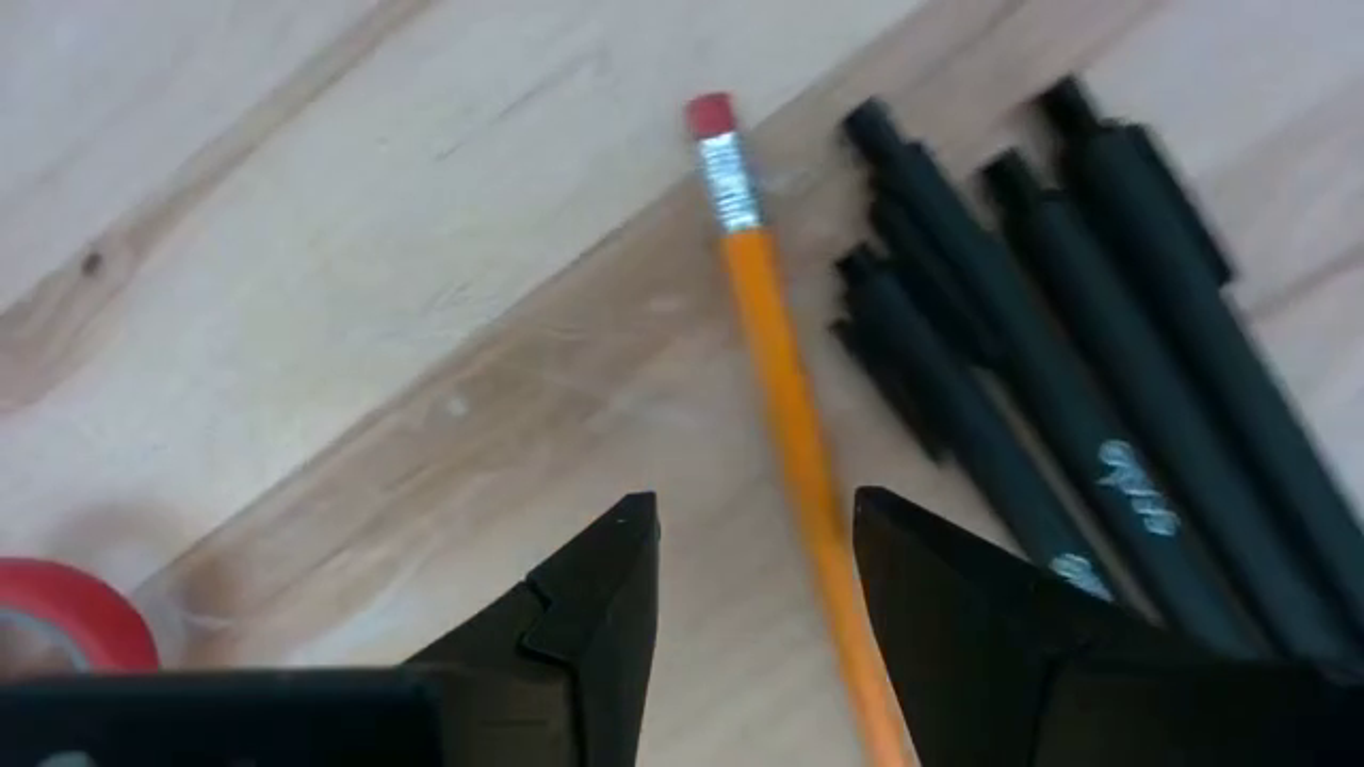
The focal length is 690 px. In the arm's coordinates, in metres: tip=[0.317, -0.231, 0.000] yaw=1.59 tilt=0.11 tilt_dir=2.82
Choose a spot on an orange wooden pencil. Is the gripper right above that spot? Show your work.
Orange wooden pencil: at (789, 405)
Going straight down, the gripper lands at: (747, 498)
Error right in the picture: about 0.005 m
Error up in the picture: about 0.017 m
Picture right, in the arm's axes = (cos(yaw), sin(yaw)) = (cos(1.59), sin(1.59)) = (-0.019, 1.000)
Picture up, in the arm's axes = (-sin(yaw), cos(yaw)) = (-1.000, -0.019)
Move = error right * picture right + error up * picture up = 0.005 * (-0.019, 1.000) + 0.017 * (-1.000, -0.019) = (-0.017, 0.005) m
New position = tip + move = (0.317, -0.231) + (-0.017, 0.005) = (0.300, -0.226) m
Length of the move = sqrt((-0.017)^2 + 0.005^2) = 0.018 m
Lined up (within 0.02 m)? 0.018 < 0.02, so yes
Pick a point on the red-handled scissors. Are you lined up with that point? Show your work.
Red-handled scissors: at (77, 618)
Going straight down, the gripper lands at: (747, 498)
Error right in the picture: about -0.104 m
Error up in the picture: about -0.013 m
Picture right, in the arm's axes = (cos(yaw), sin(yaw)) = (cos(1.59), sin(1.59)) = (-0.019, 1.000)
Picture up, in the arm's axes = (-sin(yaw), cos(yaw)) = (-1.000, -0.019)
Move = error right * picture right + error up * picture up = -0.104 * (-0.019, 1.000) + (-0.013) * (-1.000, -0.019) = (0.015, -0.104) m
New position = tip + move = (0.317, -0.231) + (0.015, -0.104) = (0.332, -0.335) m
Length of the move = sqrt(0.015^2 + (-0.104)^2) = 0.105 m
Lined up (within 0.02 m)? 0.105 >= 0.02, so no
